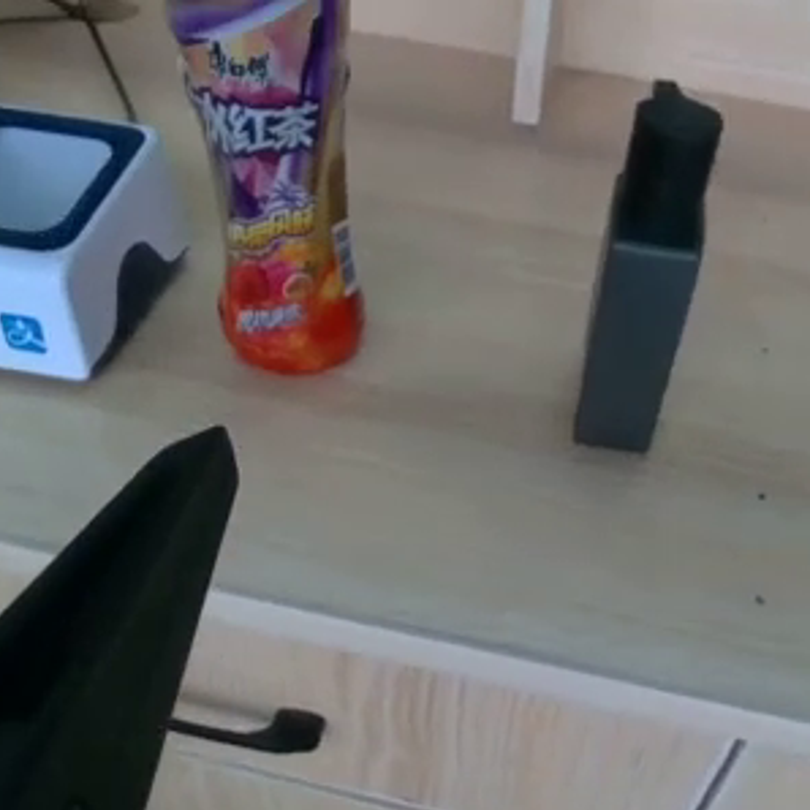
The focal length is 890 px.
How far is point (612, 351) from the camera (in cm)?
34.5
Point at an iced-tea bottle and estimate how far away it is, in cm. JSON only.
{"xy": [275, 178], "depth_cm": 33.1}
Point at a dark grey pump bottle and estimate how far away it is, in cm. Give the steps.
Pixel: (640, 281)
Edge pixels: (613, 448), (684, 94)
Apparent span = √((684 - 613)² + (448 - 94)²) = 361 px
True span ≈ 13.9 cm
Depth = focal length · true span / apparent span = 890 · 13.9 / 361 = 34.3 cm
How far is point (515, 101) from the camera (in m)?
0.557
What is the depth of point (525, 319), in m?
0.436
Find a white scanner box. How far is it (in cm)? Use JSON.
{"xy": [14, 240], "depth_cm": 35.8}
